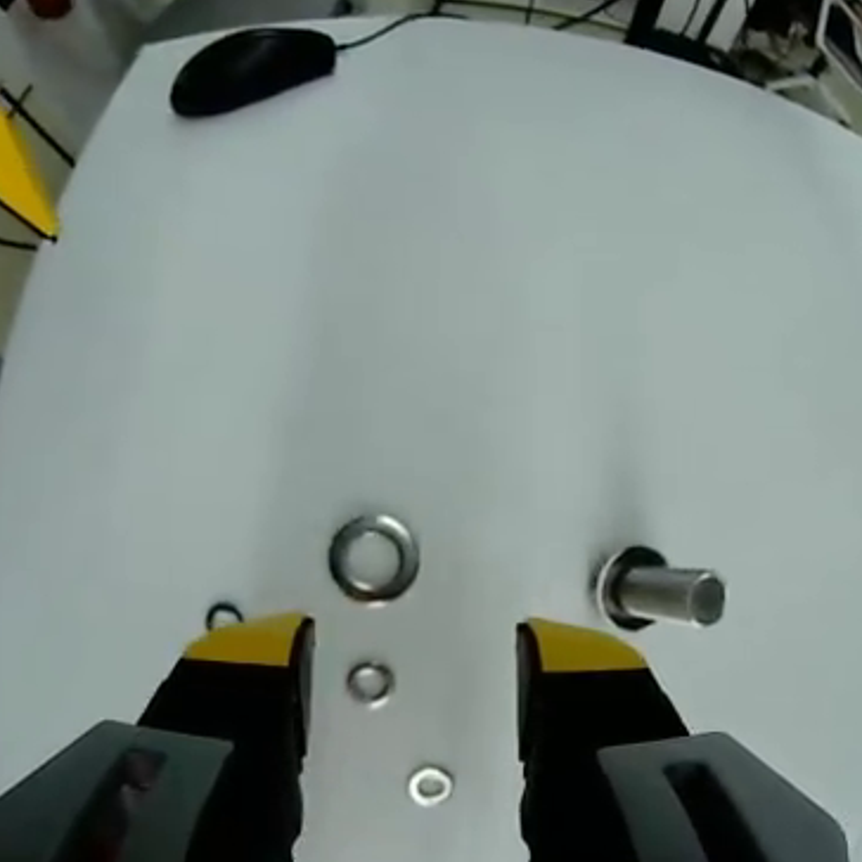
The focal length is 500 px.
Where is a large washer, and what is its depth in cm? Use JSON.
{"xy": [377, 555], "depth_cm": 19.5}
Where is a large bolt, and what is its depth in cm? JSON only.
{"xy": [657, 595], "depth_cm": 14.4}
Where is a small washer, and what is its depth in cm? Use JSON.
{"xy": [370, 680], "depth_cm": 18.1}
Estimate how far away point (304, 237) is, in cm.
23.7
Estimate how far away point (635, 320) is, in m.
0.223
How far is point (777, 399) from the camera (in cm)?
21.1
